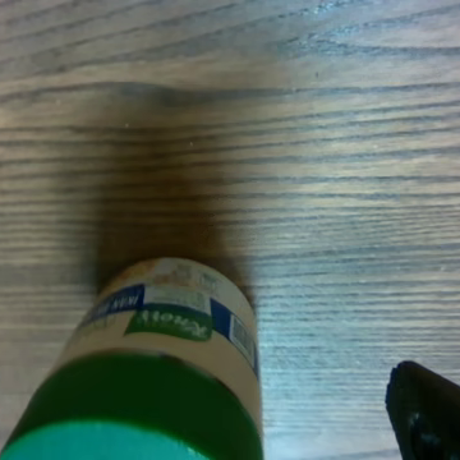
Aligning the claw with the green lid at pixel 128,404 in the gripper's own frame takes 0.5 inches to the left and 0.0 inches down.
